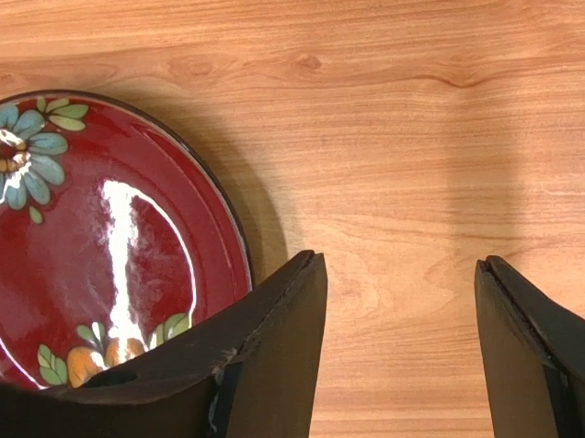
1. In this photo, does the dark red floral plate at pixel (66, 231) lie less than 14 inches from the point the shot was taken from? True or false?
True
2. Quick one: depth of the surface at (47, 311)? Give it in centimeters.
About 27.0 centimeters
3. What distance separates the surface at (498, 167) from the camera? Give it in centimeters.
About 21.2 centimeters
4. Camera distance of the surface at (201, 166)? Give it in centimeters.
About 23.3 centimeters
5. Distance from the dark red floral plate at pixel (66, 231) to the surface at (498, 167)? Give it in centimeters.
About 17.6 centimeters
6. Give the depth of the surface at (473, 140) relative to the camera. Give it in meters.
About 0.214 meters
